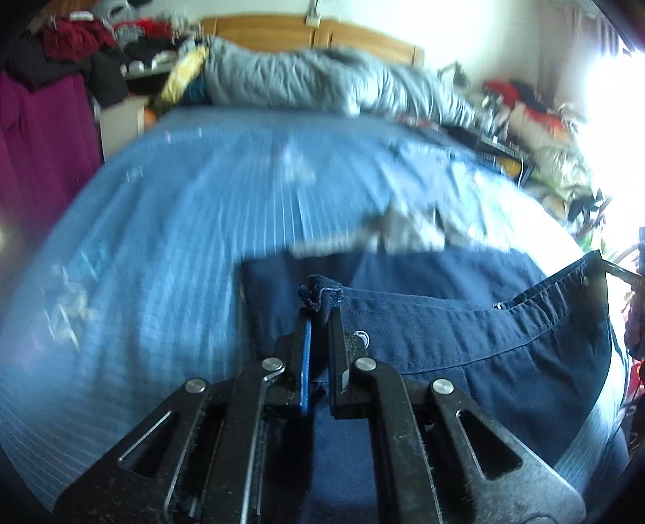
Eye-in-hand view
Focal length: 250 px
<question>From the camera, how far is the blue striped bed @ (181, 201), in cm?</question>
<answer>That's 33.6 cm.</answer>
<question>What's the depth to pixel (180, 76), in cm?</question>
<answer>Somewhere near 68.6 cm.</answer>
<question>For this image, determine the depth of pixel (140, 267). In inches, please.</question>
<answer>It's about 9.1 in away.</answer>
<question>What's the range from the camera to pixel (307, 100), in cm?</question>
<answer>80.5 cm, roughly.</answer>
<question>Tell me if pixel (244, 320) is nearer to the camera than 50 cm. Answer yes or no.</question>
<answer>yes</answer>
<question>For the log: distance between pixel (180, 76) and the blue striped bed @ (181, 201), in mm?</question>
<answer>I'd say 815 mm.</answer>
